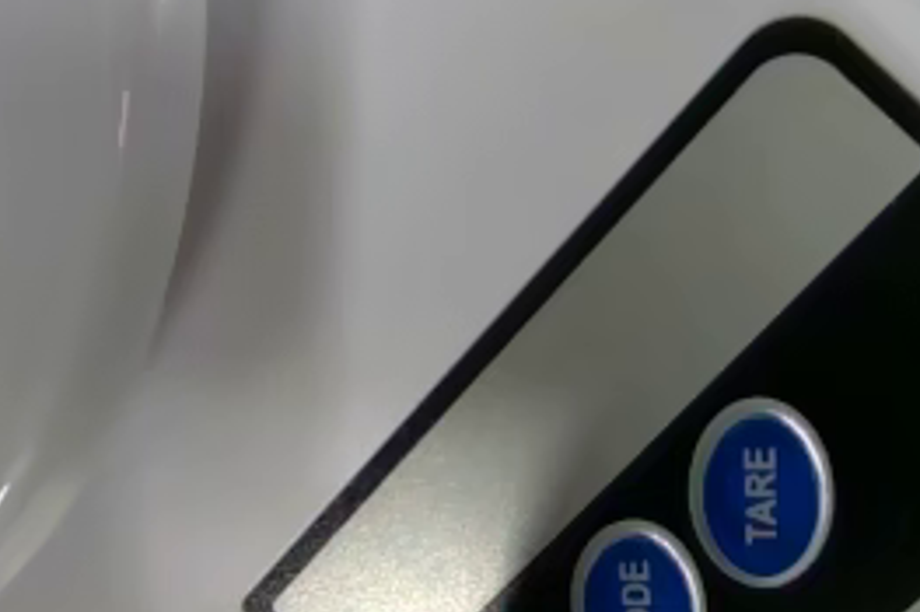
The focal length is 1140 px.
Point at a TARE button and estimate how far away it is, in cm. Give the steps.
Pixel: (760, 491)
Opposite edges: (690, 493), (830, 493)
Size in pixels = 830 - 690 = 140 px
Actual size ≈ 1.1 cm
Depth = focal length · actual size / size in pixels = 1140 · 1.1 / 140 = 9.0 cm
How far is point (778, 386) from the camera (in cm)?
8.6
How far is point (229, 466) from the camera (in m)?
0.096
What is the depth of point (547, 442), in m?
0.091
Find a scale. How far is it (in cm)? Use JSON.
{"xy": [638, 194], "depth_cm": 8.4}
